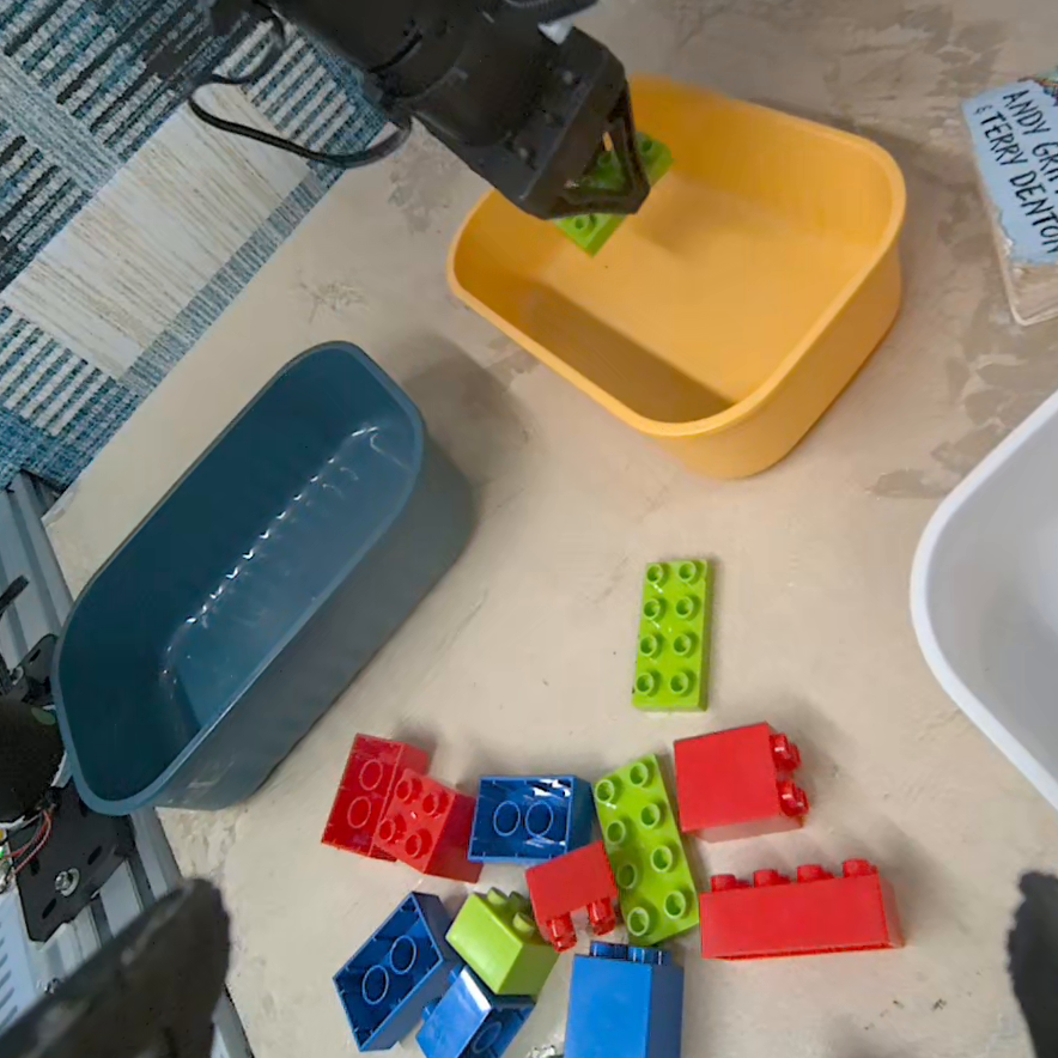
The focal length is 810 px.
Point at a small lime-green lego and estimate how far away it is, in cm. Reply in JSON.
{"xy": [628, 792], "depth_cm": 34.1}
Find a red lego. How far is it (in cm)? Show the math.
Pixel: (772, 917)
Opposite edges: (700, 918), (892, 902)
Size in pixels = √((892 − 700)² + (918 − 902)²) = 193 px
True size ≈ 6.7 cm
Depth = focal length × true size / size in pixels = 810 × 6.7 / 193 = 28.1 cm
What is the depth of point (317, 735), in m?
0.441
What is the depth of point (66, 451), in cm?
74.4
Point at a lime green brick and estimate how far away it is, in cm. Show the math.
Pixel: (493, 937)
Opposite edges: (466, 899), (543, 981)
Size in pixels = √((543 − 466)² + (981 − 899)²) = 112 px
True size ≈ 4.3 cm
Depth = focal length × true size / size in pixels = 810 × 4.3 / 112 = 31.1 cm
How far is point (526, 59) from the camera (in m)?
0.319
